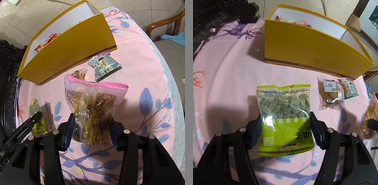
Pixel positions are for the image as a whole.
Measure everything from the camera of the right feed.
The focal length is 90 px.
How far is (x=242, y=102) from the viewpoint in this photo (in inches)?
6.73

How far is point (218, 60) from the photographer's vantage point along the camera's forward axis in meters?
0.197

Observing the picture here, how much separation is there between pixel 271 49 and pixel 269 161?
0.238 m

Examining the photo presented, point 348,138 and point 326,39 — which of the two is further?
point 326,39

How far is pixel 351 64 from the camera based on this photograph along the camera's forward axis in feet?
0.597

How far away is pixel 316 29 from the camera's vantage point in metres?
0.121

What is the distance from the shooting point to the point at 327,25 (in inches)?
10.35

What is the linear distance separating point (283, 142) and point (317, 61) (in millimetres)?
190

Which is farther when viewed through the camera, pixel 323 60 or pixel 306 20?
pixel 306 20

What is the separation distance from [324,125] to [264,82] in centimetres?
15.7

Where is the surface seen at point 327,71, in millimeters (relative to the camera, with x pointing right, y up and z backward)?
(124, 60, -230)

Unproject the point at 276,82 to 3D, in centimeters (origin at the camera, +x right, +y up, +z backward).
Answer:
(-2.1, 2.3, -20.3)

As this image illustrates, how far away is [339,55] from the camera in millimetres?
164

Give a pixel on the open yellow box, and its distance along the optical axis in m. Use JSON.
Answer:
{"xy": [308, 48], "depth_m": 0.163}

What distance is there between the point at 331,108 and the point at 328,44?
0.507 feet

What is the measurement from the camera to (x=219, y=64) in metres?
0.193

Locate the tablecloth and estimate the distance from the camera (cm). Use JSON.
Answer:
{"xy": [222, 79], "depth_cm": 17.8}

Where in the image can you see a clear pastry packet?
[330,94]

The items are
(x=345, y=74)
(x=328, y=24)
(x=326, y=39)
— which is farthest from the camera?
(x=328, y=24)

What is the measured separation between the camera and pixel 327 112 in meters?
0.196
